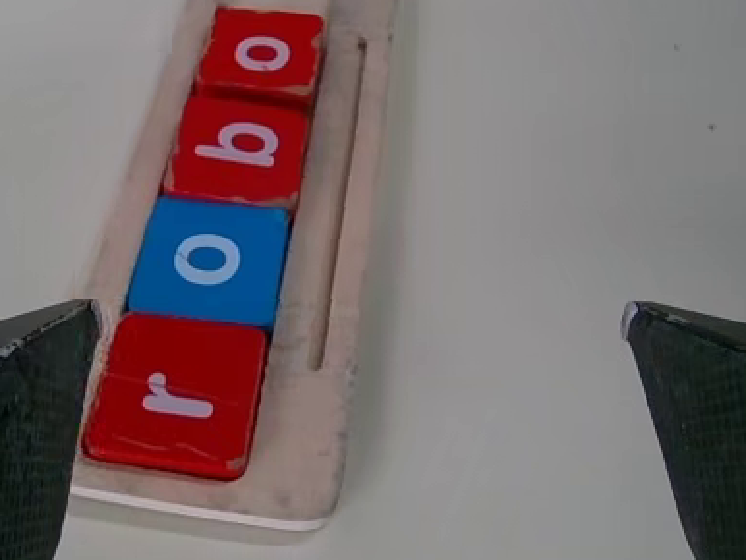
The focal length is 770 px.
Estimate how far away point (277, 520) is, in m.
0.145
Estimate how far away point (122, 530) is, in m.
0.146
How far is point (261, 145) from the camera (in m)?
0.188
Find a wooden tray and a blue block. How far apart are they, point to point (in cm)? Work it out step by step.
Wooden tray: at (288, 485), depth ~ 14.9 cm
Blue block: at (211, 257), depth ~ 17.1 cm
Offset in the image plane ~ 4.8 cm
Depth offset = 17.1 - 14.9 = 2.2 cm
Total distance = sqrt(offset in the image plane**2 + depth offset**2) = sqrt(4.8**2 + 2.2**2) = 5.3 cm
